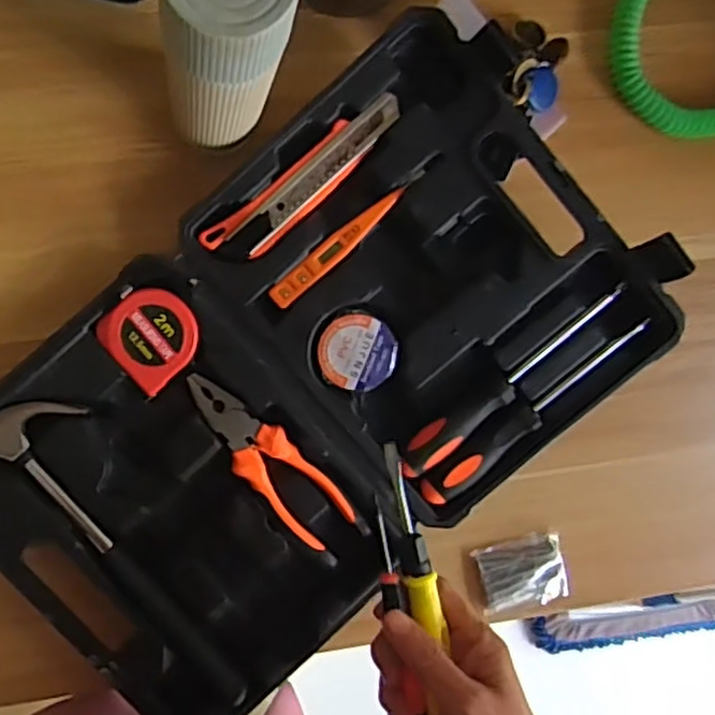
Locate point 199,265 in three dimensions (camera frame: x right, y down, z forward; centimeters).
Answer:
(-10.4, -5.9, 45.3)

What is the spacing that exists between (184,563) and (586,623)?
1070 millimetres

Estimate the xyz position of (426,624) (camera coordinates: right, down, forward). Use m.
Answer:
(0.037, 0.151, 0.406)

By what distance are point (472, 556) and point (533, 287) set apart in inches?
7.83

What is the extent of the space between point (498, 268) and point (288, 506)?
0.21 m

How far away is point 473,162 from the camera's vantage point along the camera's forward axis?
469 mm

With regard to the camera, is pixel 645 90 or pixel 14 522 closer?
pixel 14 522

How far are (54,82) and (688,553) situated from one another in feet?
1.98

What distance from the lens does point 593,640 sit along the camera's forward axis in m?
1.34

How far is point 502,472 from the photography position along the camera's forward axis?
0.50 metres

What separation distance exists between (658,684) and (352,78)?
205.5 cm

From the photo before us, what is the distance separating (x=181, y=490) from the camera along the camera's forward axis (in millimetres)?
460

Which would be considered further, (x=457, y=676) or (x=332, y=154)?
(x=332, y=154)

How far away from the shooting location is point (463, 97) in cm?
46.1

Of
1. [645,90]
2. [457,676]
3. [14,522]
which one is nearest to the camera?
[457,676]

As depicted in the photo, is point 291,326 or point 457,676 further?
point 291,326

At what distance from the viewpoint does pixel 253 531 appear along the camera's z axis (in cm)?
47.2

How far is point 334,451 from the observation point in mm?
474

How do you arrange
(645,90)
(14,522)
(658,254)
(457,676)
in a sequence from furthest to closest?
(645,90), (658,254), (14,522), (457,676)

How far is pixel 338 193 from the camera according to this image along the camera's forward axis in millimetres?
469

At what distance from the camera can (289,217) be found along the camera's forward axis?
46.1cm

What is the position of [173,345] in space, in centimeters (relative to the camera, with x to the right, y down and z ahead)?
(-12.0, -0.8, 44.7)

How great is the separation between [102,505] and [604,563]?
0.39 m
